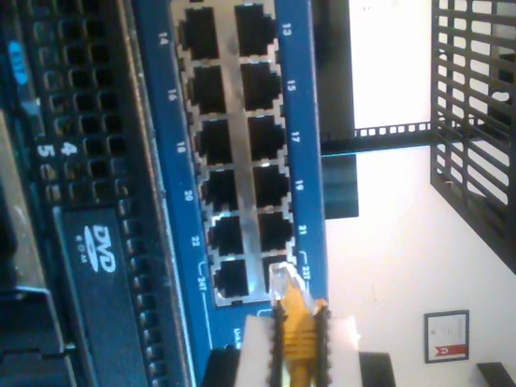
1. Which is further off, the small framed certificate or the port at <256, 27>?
the small framed certificate
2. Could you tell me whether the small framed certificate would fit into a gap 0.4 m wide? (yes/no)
yes
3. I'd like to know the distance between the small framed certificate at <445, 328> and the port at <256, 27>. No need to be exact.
3.9 m
